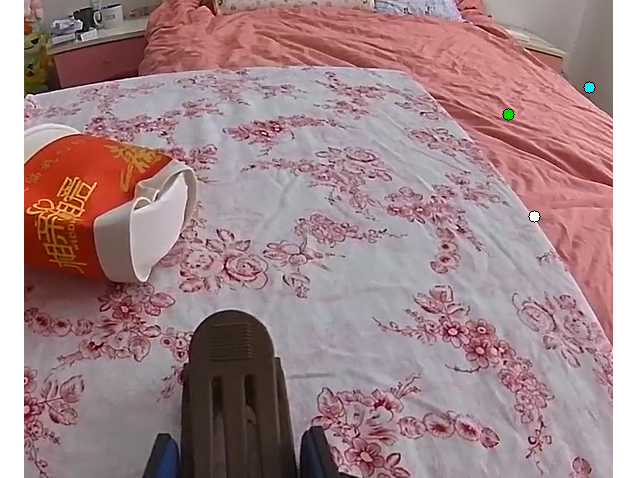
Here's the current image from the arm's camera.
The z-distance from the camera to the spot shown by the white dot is 693 millimetres.
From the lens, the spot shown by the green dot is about 1099 millimetres away.
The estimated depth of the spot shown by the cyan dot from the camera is 2639 millimetres.
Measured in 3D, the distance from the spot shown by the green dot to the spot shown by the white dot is 520 millimetres.
